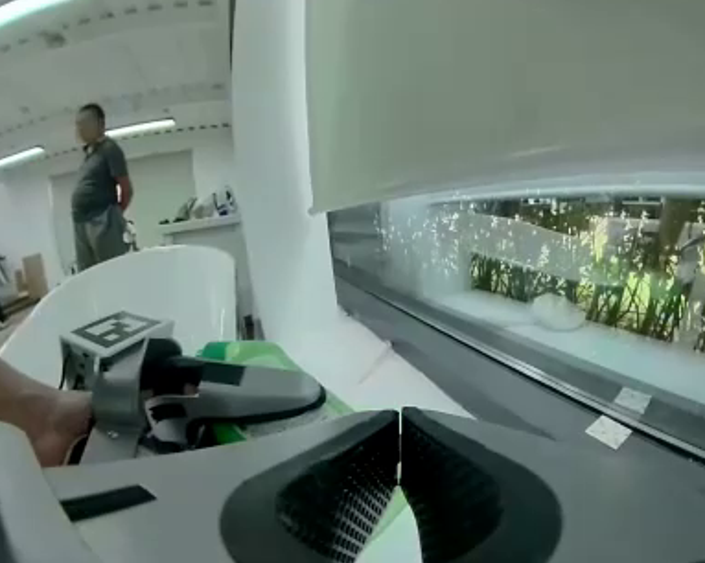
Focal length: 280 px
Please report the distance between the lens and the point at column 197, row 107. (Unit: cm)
413.9 cm.
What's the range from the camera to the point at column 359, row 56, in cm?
30.7 cm.
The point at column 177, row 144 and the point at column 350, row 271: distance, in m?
5.551 m.
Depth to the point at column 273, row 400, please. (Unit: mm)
168 mm.
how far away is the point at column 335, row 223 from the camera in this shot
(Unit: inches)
54.2 in.
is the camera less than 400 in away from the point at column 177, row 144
Yes.
